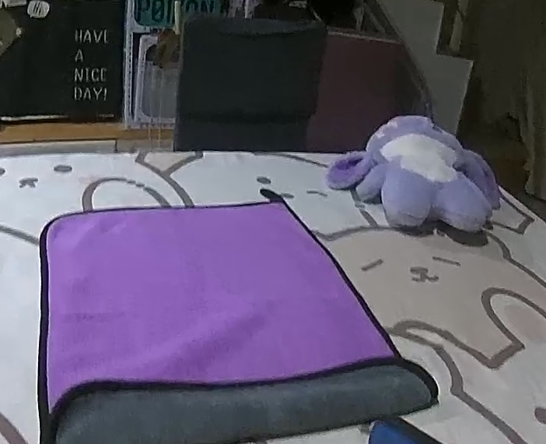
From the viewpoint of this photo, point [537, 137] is 119 in away.
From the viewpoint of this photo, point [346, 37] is 82 in away.
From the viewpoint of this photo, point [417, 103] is 104 in away.
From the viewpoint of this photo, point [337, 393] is 16 in away.
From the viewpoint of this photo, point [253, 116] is 58 in away.
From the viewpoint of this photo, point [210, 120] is 57 in away.
